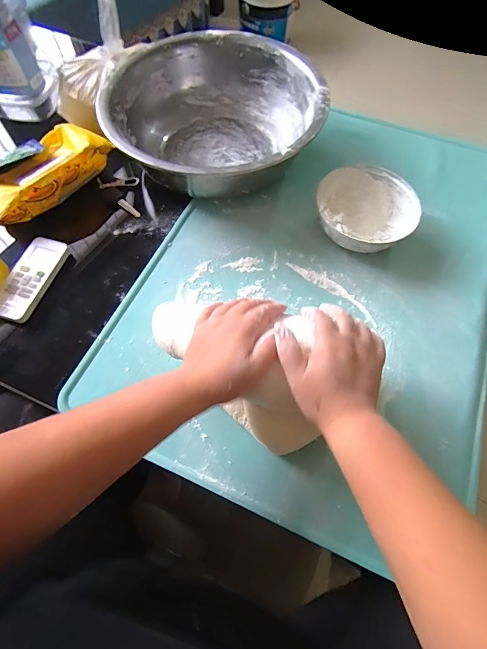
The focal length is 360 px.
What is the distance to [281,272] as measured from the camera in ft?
1.733

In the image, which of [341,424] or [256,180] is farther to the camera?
[256,180]

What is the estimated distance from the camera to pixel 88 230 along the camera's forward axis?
640mm

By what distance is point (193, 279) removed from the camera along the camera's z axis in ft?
1.713

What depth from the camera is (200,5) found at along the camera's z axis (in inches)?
59.26

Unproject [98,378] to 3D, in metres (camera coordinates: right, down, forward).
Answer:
(-0.186, 0.069, 0.460)

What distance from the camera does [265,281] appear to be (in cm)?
52.3

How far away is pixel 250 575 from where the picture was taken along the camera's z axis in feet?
2.520

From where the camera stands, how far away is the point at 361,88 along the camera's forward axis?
1.578 meters

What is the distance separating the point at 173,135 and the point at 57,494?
60.0 centimetres

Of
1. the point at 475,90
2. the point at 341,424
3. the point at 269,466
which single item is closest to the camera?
the point at 341,424

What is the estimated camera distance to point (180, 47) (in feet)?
2.021

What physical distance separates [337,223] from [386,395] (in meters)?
0.242

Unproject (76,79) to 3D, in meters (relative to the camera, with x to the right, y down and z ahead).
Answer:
(-0.289, -0.423, 0.619)

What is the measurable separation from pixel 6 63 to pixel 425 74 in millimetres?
1654

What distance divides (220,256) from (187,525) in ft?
2.059

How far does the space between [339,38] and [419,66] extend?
1.230 feet

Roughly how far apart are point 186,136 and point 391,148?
0.381m

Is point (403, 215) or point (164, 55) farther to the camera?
point (164, 55)

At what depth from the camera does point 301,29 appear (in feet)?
5.277

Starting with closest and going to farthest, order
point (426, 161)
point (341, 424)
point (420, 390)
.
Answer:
point (341, 424) → point (420, 390) → point (426, 161)

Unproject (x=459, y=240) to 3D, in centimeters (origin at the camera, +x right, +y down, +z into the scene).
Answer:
(33.2, -12.9, 55.2)

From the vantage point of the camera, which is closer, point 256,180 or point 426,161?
point 256,180
